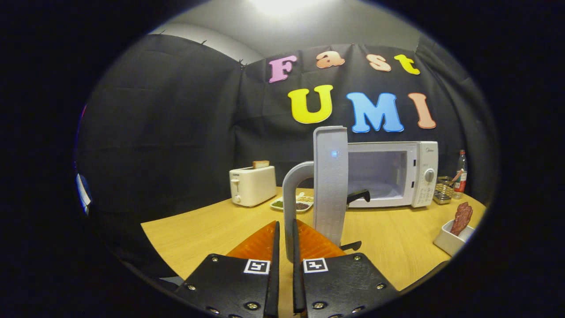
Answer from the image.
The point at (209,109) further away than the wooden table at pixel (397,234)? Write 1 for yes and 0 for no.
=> 1
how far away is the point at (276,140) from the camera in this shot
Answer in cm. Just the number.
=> 93.9
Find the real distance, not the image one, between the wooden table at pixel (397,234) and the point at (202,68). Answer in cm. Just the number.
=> 139.0
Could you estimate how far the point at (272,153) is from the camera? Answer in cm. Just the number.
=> 94.9
